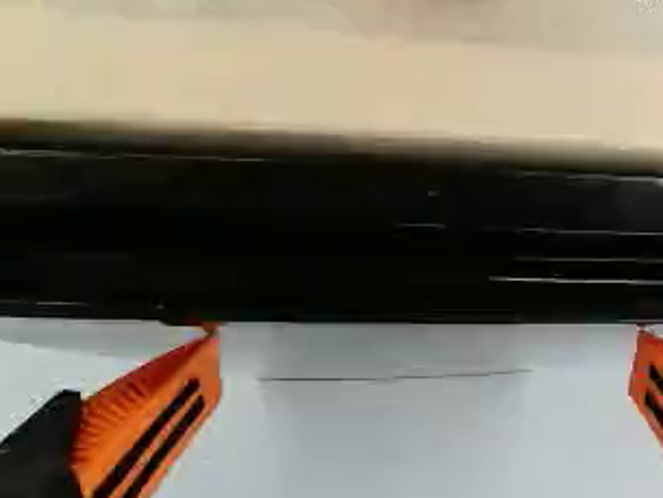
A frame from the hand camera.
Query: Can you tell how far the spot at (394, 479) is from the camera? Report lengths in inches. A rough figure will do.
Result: About 33 in
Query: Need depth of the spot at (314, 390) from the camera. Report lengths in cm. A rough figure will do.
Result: About 90 cm
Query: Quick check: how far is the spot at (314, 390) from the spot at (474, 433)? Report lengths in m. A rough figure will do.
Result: About 0.28 m
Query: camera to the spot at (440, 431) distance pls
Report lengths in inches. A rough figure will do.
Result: About 34 in
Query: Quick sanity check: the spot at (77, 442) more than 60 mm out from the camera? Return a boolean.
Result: True
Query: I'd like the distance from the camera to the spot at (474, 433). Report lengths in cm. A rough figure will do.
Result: About 86 cm
